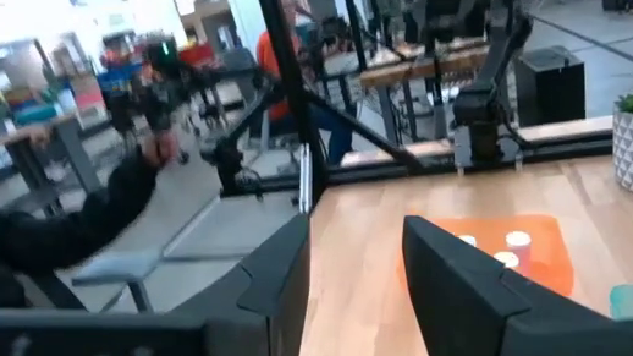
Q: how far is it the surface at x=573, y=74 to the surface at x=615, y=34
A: 2.551 m
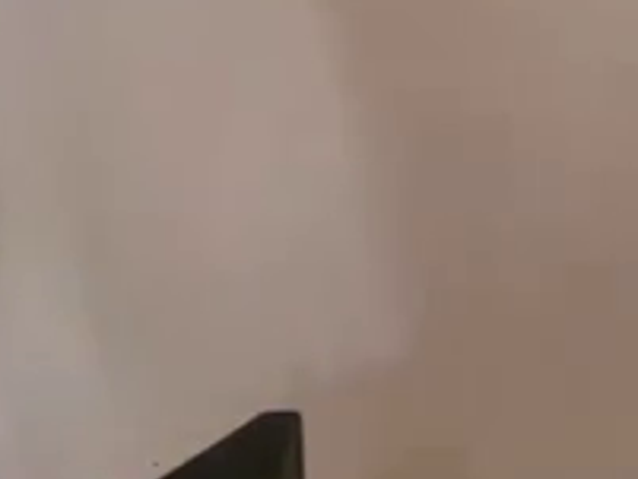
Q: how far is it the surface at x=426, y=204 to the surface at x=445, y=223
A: 0.006 m
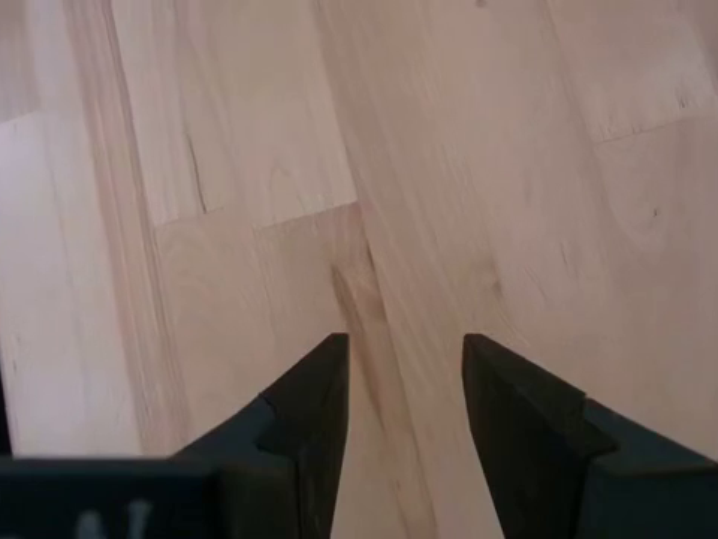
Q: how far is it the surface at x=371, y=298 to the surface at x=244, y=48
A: 0.124 m
